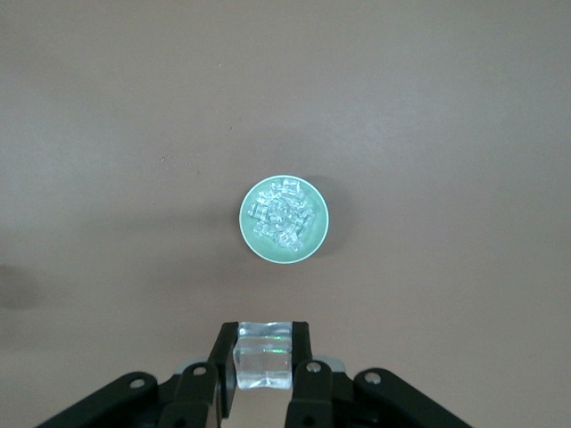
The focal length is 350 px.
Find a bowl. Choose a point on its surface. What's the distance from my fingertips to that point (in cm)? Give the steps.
Where the fingertips would meet: at (264, 341), depth ≈ 16.4 cm
Bowl: at (262, 245), depth ≈ 54.6 cm
Ahead = object depth - fingertip depth = 54.6 - 16.4 = 38.2 cm
Right of the fingertips ≈ -2.8 cm
Down from the fingertips ≈ -1.2 cm
Total distance = sqrt(ahead^2 + right^2 + down^2) = sqrt(38.2^2 + (-2.8)^2 + (-1.2)^2) = 38.3 cm
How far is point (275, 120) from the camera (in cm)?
55.0
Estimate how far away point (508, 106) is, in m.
0.522
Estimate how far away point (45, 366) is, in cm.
64.7
